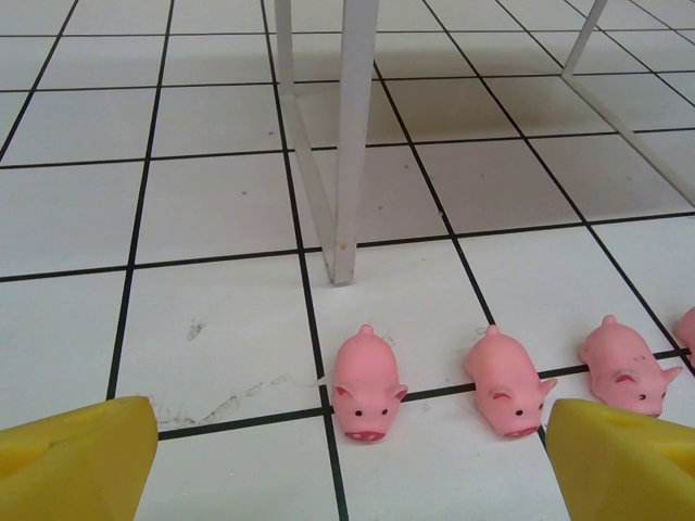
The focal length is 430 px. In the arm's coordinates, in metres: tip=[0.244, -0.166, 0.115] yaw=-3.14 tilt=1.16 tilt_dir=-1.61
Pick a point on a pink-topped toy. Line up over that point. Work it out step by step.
Pink-topped toy: pixel (628, 379)
Where the gripper would land: (325, 514)
Gap right in the image ≈ 0.138 m
Gap up in the image ≈ 0.053 m
Image right, in the arm's axes = (cos(yaw), sin(yaw)) = (cos(-3.14), sin(-3.14)) = (-1.000, -0.002)
Image up, in the arm's axes = (-sin(yaw), cos(yaw)) = (0.002, -1.000)
Move = gap right * image right + gap up * image up = 0.138 * (-1.000, -0.002) + 0.053 * (0.002, -1.000) = (-0.138, -0.053) m
Target = tip + move = (0.244, -0.166) + (-0.138, -0.053) = (0.106, -0.219) m
Distance to move = sqrt((-0.138)^2 + (-0.053)^2) = 0.148 m
Already lined up (within 0.02 m)? 0.148 >= 0.02, so no
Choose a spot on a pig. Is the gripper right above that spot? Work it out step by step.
Pig: pixel (510, 390)
Where the gripper would land: (325, 514)
Gap right in the image ≈ 0.080 m
Gap up in the image ≈ 0.045 m
Image right, in the arm's axes = (cos(yaw), sin(yaw)) = (cos(-3.14), sin(-3.14)) = (-1.000, -0.002)
Image up, in the arm's axes = (-sin(yaw), cos(yaw)) = (0.002, -1.000)
Move = gap right * image right + gap up * image up = 0.080 * (-1.000, -0.002) + 0.045 * (0.002, -1.000) = (-0.080, -0.045) m
Target = tip + move = (0.244, -0.166) + (-0.080, -0.045) = (0.164, -0.211) m
Distance to move = sqrt((-0.080)^2 + (-0.045)^2) = 0.092 m
Lined up (within 0.02 m)? 0.092 >= 0.02, so no
